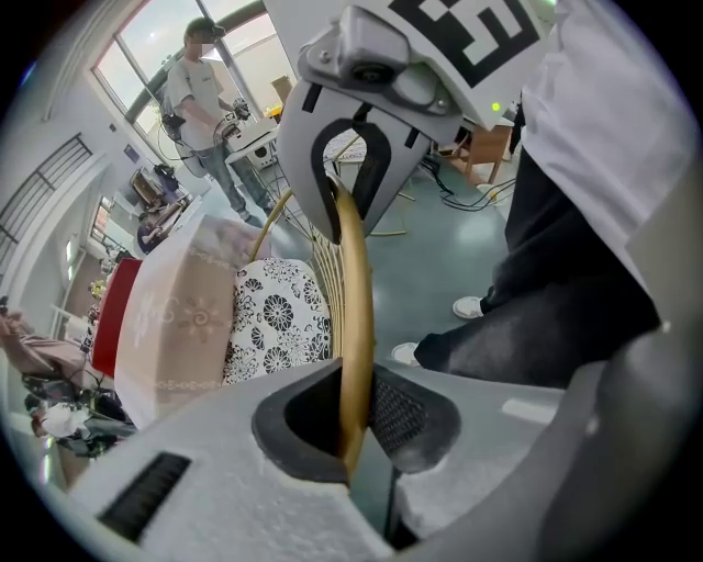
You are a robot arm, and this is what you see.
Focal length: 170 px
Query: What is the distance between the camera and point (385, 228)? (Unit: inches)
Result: 40in
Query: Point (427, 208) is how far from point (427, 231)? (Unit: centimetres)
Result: 21cm
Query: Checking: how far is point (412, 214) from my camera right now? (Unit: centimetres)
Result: 103cm
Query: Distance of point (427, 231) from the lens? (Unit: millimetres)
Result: 950mm
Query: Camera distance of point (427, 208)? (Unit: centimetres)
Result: 103cm
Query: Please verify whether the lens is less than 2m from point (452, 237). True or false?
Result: true
